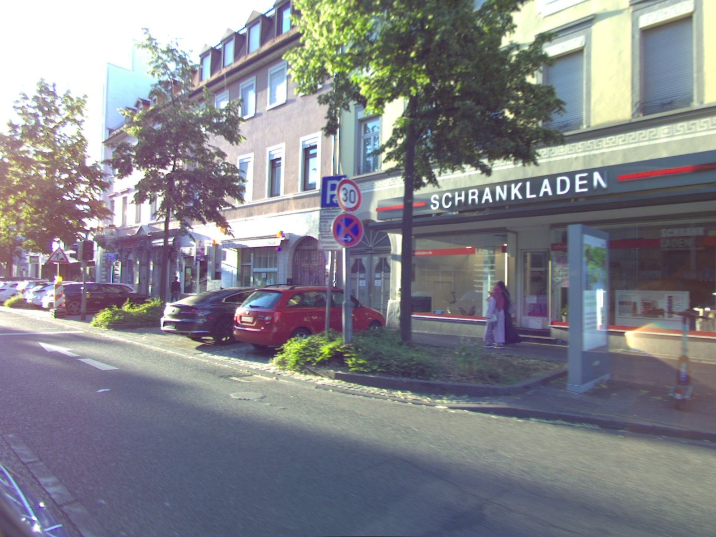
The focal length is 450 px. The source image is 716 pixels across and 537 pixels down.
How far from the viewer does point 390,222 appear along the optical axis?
13345mm

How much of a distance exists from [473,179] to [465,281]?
4284 millimetres

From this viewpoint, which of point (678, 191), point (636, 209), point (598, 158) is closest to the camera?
point (678, 191)

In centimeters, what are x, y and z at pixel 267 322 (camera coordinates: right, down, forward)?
(-187, 109, 937)

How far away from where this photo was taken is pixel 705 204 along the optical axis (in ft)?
28.7

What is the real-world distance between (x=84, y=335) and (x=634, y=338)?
14.9 metres

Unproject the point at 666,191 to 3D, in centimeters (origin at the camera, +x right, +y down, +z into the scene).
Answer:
(720, -175, 1020)

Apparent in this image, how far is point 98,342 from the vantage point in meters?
11.8

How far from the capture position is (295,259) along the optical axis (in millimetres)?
19486

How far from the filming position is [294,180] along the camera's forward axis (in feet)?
63.1

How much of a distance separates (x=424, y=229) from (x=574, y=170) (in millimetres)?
4793

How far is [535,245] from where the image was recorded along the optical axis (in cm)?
1258

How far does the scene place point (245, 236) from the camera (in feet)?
70.9

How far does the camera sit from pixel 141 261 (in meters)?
30.5

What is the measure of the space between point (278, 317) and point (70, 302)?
15.3 metres

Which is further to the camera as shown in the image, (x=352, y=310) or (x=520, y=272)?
(x=520, y=272)

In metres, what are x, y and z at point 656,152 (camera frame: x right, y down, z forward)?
(6.89, -2.60, 10.09)

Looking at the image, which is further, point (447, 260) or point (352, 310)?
point (447, 260)

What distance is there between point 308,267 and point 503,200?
972 centimetres

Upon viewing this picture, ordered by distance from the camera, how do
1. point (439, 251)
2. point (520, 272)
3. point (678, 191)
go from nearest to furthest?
point (678, 191) < point (520, 272) < point (439, 251)

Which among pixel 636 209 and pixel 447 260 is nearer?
pixel 636 209

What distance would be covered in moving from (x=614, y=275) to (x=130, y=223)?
3015 cm

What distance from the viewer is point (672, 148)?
988 cm
